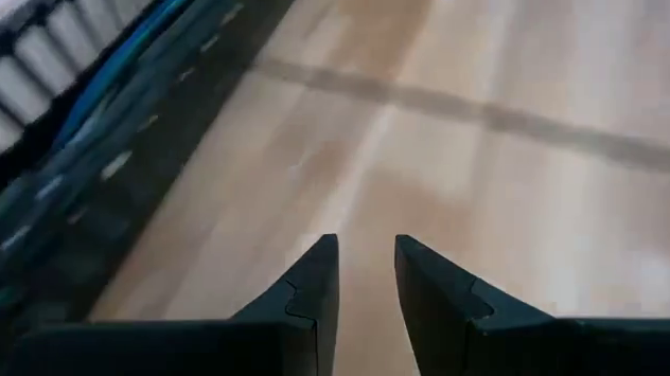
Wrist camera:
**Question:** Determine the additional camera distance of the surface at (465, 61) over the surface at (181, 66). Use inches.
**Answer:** 1.2 inches.

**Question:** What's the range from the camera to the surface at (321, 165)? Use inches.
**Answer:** 5.9 inches.

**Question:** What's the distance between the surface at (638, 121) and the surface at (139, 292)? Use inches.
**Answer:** 10.3 inches.

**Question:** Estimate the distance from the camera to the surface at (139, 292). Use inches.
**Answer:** 4.6 inches.

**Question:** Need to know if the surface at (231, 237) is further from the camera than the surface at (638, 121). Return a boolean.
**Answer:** False

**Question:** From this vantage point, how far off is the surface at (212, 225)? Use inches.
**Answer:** 5.2 inches.

